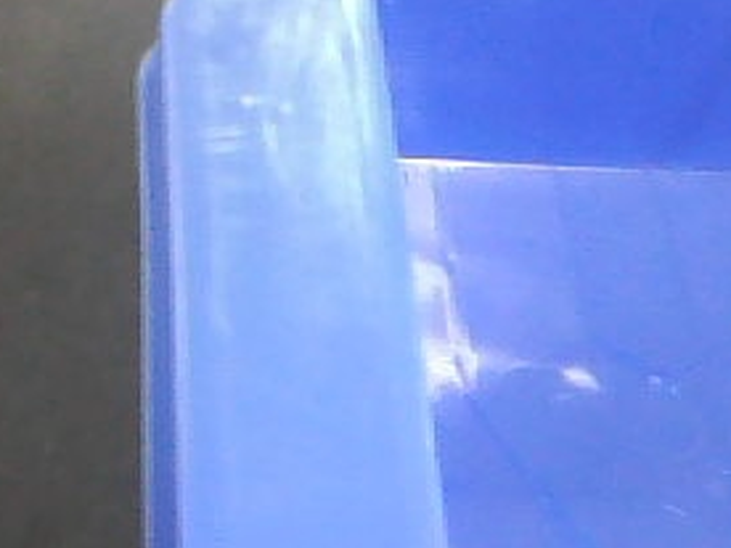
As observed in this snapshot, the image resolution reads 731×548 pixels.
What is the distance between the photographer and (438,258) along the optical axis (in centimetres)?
33.0

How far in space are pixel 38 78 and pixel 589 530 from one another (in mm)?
347

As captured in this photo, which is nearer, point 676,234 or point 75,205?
point 676,234

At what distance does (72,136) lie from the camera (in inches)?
20.92

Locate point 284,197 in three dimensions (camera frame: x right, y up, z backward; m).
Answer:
(-0.007, 0.007, -0.116)

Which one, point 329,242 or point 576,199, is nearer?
point 329,242

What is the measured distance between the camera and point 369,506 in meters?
0.102

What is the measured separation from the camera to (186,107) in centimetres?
12.0

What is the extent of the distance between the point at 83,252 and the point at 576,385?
0.789ft

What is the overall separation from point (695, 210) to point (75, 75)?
0.993ft

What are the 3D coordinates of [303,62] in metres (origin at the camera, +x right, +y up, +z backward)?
(-0.006, 0.020, -0.126)

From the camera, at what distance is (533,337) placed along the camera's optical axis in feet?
1.047

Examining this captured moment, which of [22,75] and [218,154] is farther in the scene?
[22,75]

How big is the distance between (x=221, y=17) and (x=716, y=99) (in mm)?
223

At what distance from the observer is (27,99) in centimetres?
54.4

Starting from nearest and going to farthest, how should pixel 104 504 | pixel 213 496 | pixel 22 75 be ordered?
pixel 213 496 → pixel 104 504 → pixel 22 75

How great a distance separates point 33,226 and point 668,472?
28.6 cm

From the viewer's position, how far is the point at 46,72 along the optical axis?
1.821ft

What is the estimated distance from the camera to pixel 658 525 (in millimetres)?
303

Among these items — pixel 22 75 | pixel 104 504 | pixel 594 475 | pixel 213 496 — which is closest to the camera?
pixel 213 496

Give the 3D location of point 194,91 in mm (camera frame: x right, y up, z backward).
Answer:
(-16, 17, -121)

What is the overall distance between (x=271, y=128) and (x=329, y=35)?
0.014 meters

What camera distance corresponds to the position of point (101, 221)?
50.0 cm
